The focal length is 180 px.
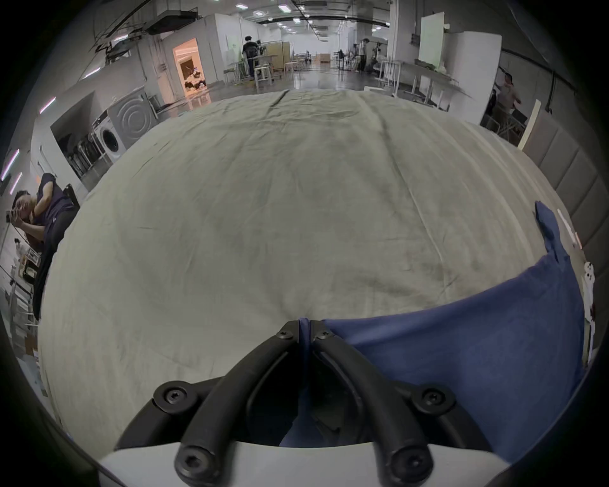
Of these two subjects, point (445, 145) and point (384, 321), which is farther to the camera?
point (445, 145)

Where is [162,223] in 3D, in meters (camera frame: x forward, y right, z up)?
(0.165, -0.163, 0.024)

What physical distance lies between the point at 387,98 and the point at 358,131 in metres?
0.406

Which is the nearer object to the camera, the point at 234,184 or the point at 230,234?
the point at 230,234

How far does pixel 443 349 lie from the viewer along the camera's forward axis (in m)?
0.089

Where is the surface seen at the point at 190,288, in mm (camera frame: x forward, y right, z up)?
(123, -92, -36)

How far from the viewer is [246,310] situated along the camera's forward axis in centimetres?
11.5

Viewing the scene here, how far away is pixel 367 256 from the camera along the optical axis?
0.132 meters

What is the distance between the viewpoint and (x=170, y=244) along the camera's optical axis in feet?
0.486

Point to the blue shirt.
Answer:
(478, 356)

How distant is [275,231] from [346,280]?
7.0 cm

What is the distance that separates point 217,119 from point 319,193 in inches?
15.64

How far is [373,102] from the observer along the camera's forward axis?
378mm

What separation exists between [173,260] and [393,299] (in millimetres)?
185

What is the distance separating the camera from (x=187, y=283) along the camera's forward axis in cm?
12.6

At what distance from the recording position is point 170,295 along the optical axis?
0.120m

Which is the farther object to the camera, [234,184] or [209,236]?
[234,184]

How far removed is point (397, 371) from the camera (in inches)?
3.45
